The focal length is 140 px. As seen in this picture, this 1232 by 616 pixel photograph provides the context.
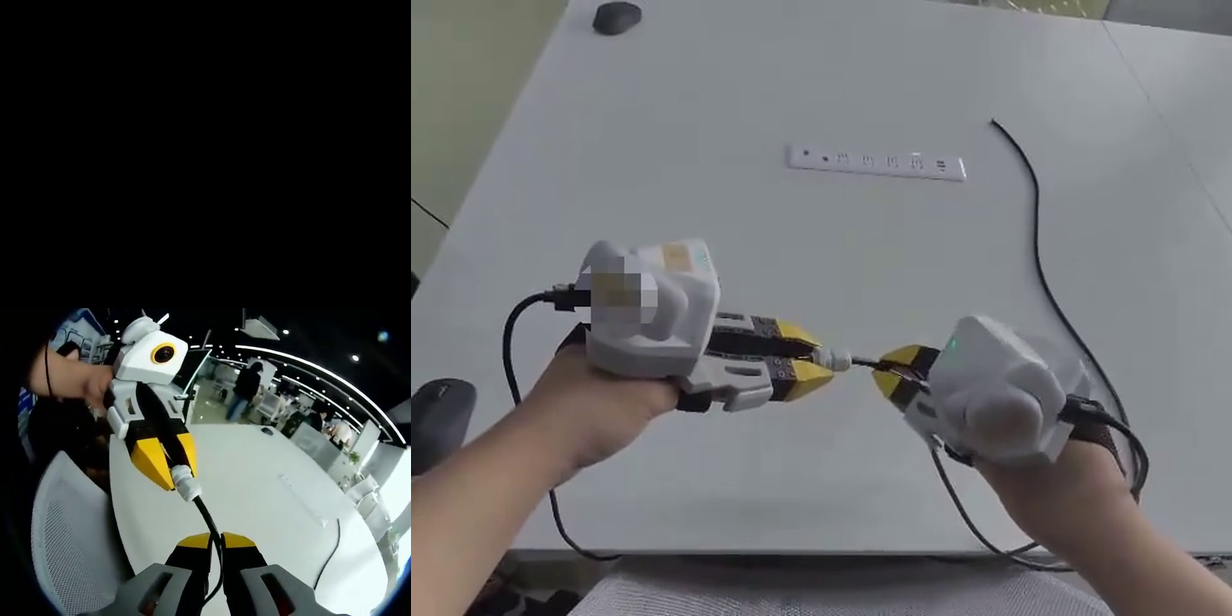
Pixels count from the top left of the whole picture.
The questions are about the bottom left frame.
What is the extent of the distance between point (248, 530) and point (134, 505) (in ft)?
0.94

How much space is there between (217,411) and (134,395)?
3.53 m

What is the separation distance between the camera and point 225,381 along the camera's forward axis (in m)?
4.07

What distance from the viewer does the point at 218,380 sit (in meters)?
4.23

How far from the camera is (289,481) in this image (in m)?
0.52

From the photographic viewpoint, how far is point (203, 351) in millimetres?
427

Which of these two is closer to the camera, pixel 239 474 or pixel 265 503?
pixel 265 503

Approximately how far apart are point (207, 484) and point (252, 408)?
3.43 metres

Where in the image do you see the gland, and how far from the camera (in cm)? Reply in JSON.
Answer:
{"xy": [185, 483], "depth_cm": 10.7}

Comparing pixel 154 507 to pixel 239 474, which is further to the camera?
pixel 239 474

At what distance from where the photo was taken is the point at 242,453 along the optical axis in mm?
582

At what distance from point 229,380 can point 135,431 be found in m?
5.01

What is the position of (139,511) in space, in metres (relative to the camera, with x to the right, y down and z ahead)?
(-0.165, 0.100, 0.270)

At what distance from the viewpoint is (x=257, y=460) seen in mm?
573

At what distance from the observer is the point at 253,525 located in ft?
1.06

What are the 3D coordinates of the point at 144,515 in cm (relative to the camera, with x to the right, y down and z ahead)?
(-15.2, 10.7, 26.7)

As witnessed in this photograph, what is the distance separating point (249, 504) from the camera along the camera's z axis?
1.229 ft

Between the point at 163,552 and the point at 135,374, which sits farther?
the point at 163,552
